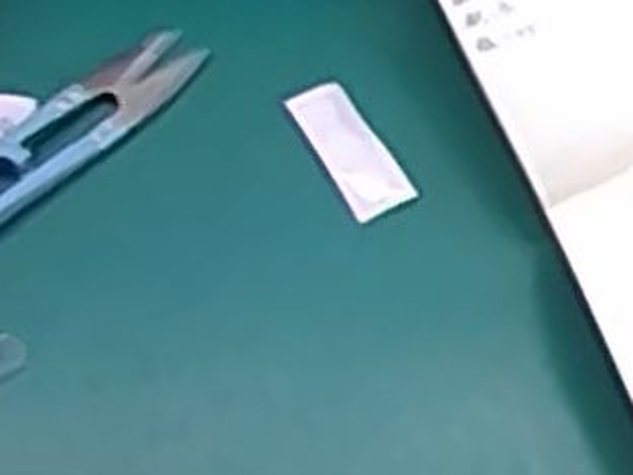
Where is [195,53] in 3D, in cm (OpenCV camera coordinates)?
(-3.6, -5.5, 47.5)

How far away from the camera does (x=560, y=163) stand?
0.43 m

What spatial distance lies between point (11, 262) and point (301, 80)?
0.10 metres

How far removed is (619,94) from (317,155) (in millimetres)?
89

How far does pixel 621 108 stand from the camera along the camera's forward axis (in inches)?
17.22

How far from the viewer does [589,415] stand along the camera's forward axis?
1.391 feet

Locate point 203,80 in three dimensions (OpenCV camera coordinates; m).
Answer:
(-0.033, -0.047, 0.473)

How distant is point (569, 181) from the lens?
17.08 inches

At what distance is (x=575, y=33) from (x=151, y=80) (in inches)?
4.88

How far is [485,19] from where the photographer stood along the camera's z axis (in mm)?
445

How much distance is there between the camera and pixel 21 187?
0.45 m

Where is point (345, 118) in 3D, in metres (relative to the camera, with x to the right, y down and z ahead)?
(0.009, -0.035, 0.464)

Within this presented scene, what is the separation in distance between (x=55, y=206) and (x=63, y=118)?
0.088ft

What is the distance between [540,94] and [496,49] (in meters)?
0.02

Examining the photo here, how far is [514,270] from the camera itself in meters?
0.45

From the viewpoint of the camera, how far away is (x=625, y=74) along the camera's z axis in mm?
439

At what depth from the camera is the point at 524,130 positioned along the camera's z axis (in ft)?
1.45
